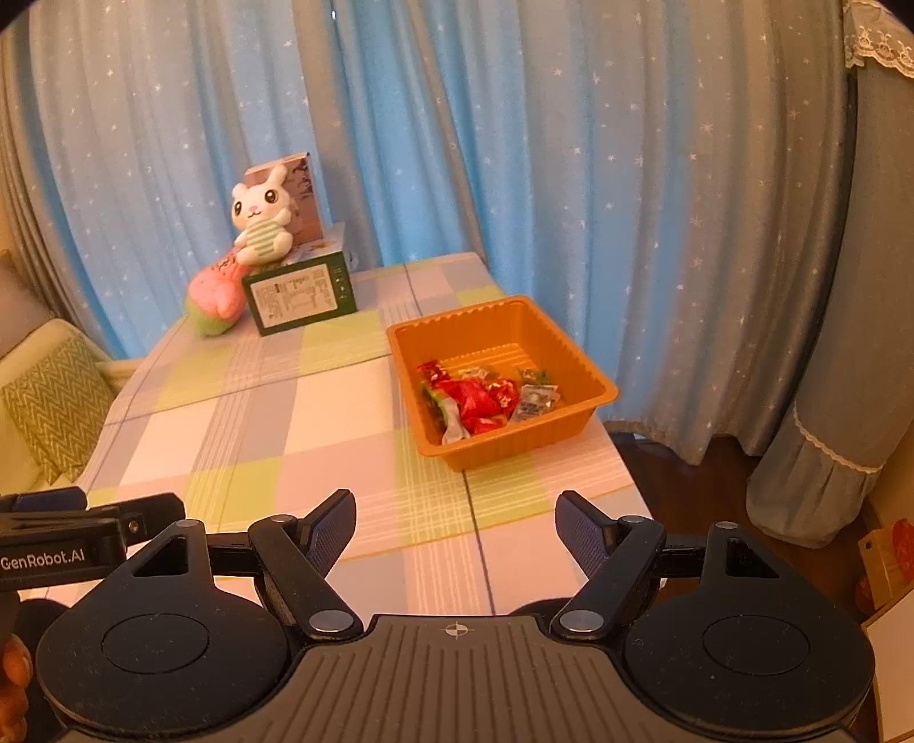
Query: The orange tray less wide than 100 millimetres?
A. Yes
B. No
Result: B
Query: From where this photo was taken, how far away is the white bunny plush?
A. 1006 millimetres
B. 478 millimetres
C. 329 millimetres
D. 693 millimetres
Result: D
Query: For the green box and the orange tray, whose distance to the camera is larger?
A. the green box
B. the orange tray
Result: A
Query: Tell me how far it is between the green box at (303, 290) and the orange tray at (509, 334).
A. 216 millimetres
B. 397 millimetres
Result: B
